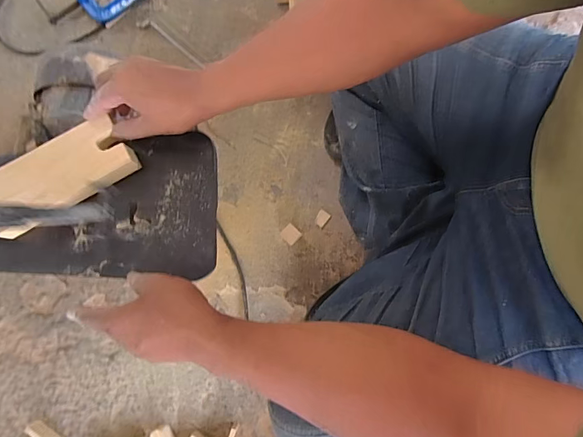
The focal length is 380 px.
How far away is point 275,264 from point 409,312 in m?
0.31

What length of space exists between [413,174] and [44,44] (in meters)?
0.71

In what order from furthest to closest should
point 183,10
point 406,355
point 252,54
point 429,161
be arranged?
point 183,10
point 429,161
point 252,54
point 406,355

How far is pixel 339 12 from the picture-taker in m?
0.33

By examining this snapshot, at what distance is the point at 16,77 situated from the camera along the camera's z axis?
2.422ft

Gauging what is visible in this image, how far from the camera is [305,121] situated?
676 millimetres

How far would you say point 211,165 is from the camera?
488mm

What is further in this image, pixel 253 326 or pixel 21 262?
pixel 21 262

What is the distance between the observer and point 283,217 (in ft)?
2.14

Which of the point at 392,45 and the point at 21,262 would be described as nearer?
the point at 392,45

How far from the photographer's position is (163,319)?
0.35 m

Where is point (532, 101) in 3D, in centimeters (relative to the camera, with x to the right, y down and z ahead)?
(26.3, -12.8, 39.8)

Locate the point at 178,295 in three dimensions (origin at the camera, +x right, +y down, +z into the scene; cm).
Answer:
(-10.3, 7.1, 36.2)

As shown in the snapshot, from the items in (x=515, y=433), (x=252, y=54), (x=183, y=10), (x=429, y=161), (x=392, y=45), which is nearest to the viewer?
(x=515, y=433)

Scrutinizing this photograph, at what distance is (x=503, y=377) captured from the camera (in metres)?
0.27

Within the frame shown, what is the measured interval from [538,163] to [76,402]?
694 millimetres

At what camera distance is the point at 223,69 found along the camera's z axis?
401 millimetres

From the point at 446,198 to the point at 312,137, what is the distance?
26.4 cm

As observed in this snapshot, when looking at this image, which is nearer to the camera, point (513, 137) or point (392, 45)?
point (392, 45)

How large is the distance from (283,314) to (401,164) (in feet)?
1.00

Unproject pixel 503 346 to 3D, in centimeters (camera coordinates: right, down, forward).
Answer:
(19.6, 11.8, 33.9)

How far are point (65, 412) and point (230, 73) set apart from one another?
558 millimetres

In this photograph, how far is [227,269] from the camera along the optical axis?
0.64 metres
